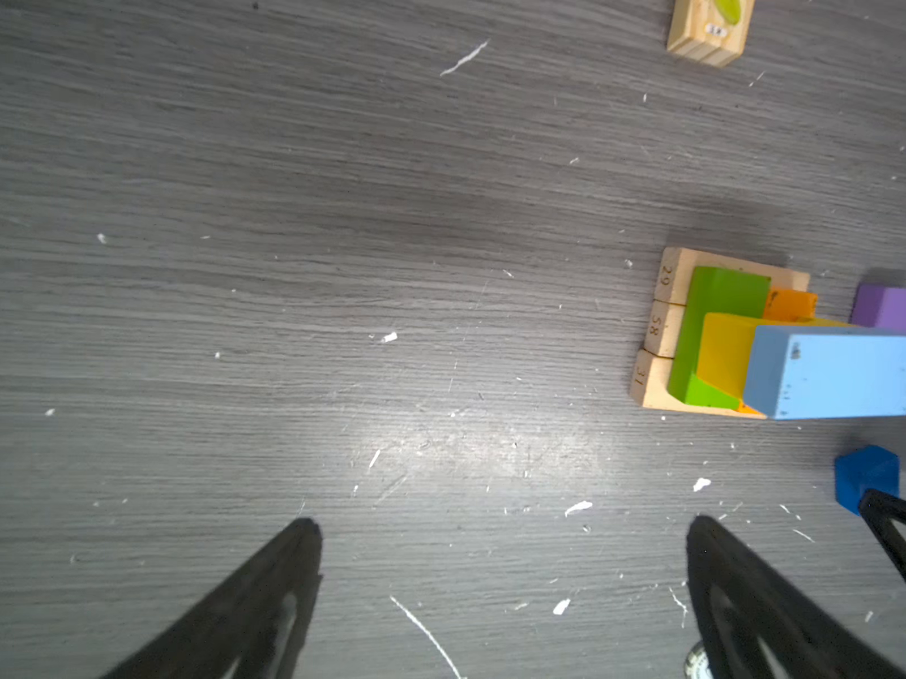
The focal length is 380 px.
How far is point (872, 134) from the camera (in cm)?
20.0
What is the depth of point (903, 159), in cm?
20.6
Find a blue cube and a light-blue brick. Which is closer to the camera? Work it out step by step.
Blue cube: pixel (868, 468), depth ≈ 22.6 cm
Light-blue brick: pixel (819, 371), depth ≈ 13.0 cm
Comparison: 13.0 < 22.6
Closer to the camera: light-blue brick
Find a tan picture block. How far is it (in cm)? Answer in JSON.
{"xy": [683, 260], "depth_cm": 18.0}
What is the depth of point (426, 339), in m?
0.179
